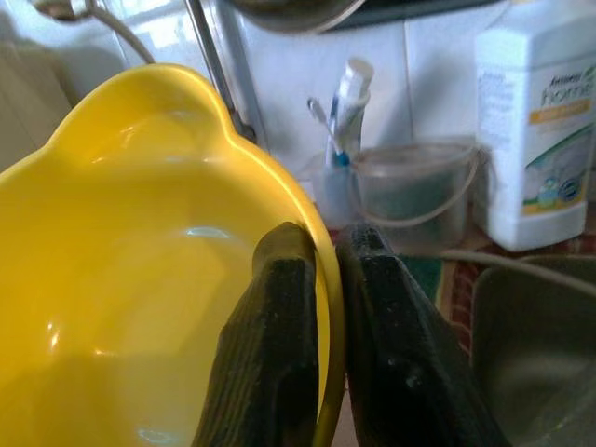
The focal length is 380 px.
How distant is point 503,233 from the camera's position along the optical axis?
0.331 metres

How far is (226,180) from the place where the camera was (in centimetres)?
12.4

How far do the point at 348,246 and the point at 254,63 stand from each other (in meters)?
0.418

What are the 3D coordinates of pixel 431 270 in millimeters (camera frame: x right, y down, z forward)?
(115, 45, 324)

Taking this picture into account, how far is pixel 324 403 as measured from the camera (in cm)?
7.1

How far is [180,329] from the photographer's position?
0.448ft

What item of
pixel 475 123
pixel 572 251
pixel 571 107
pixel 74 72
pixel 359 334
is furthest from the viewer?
pixel 74 72

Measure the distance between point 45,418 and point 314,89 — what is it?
0.389 meters

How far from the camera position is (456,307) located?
306 mm

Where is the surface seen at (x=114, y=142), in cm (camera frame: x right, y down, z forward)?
(-6.3, -2.6, 12.9)

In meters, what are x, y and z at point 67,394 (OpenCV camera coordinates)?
(-0.084, 0.064, 0.136)

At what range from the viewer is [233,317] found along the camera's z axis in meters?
0.067

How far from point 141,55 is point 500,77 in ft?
1.425

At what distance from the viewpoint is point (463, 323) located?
11.85 inches

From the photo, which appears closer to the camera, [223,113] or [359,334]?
[359,334]

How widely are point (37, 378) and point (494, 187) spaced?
33.6cm

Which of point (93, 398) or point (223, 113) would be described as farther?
point (93, 398)

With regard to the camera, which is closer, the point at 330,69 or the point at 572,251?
the point at 572,251

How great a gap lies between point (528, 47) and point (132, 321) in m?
0.295

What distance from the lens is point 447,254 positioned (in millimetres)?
343

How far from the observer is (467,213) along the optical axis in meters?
0.365

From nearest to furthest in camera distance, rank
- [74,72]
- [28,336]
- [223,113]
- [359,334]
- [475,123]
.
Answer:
[359,334] < [223,113] < [28,336] < [475,123] < [74,72]

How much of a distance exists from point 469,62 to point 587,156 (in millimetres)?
136
